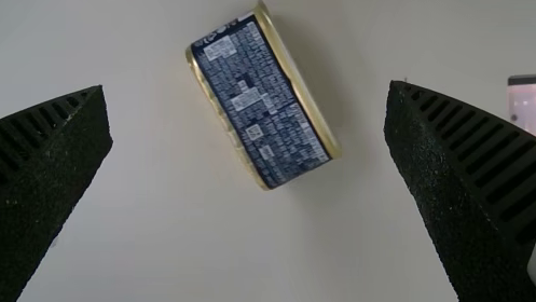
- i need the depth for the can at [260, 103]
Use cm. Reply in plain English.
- The estimated depth of the can at [260, 103] from the camera is 22.6 centimeters.
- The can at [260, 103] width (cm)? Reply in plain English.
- The can at [260, 103] has a width of 4.9 centimeters.
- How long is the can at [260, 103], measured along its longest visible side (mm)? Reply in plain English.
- Tip to tip, the can at [260, 103] measures about 91 millimeters.
